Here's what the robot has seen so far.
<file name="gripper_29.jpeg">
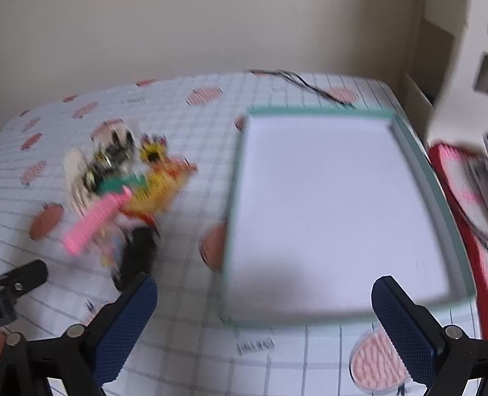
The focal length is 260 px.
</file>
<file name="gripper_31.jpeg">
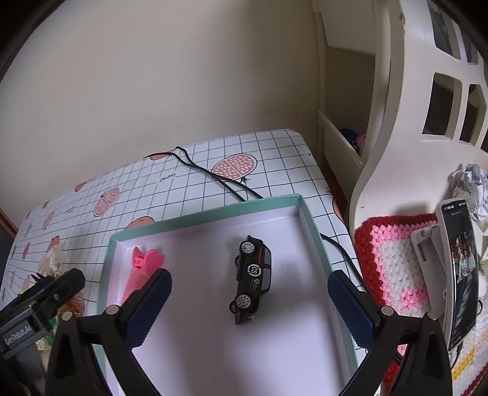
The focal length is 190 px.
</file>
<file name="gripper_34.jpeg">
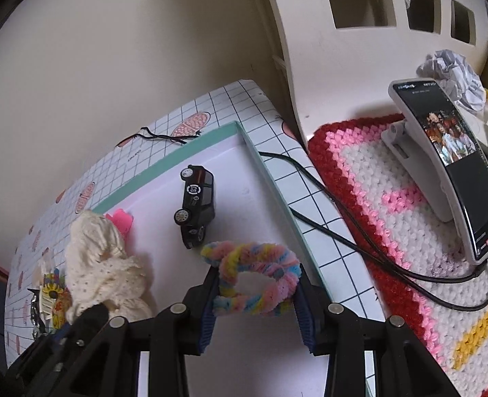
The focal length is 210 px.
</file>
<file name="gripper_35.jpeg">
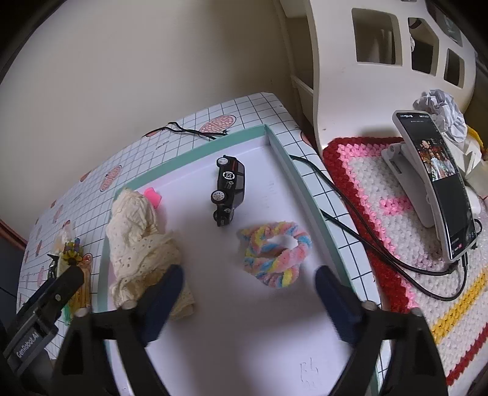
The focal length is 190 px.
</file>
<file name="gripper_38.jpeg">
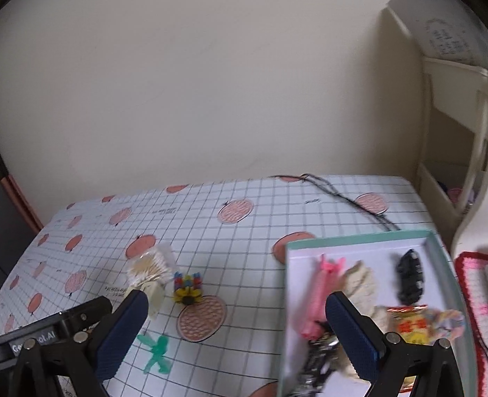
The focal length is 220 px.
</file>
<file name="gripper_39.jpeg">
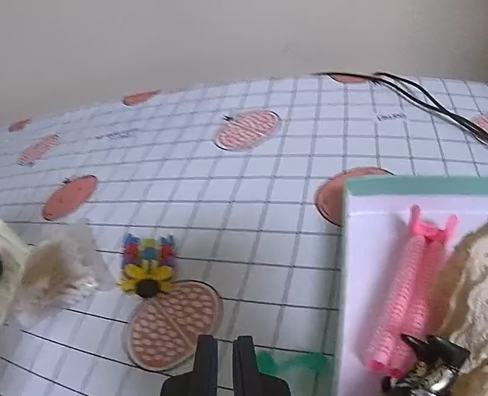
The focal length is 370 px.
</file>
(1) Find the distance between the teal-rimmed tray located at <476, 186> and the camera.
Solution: approximately 21.8cm
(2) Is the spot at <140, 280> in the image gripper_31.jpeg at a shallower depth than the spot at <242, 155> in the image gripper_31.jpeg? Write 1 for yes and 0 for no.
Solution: 1
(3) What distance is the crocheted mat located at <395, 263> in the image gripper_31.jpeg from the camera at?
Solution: approximately 14.7cm
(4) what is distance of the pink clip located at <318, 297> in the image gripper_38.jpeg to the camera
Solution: approximately 20.6cm
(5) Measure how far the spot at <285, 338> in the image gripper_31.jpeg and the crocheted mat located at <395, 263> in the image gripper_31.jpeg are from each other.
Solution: approximately 14.3cm
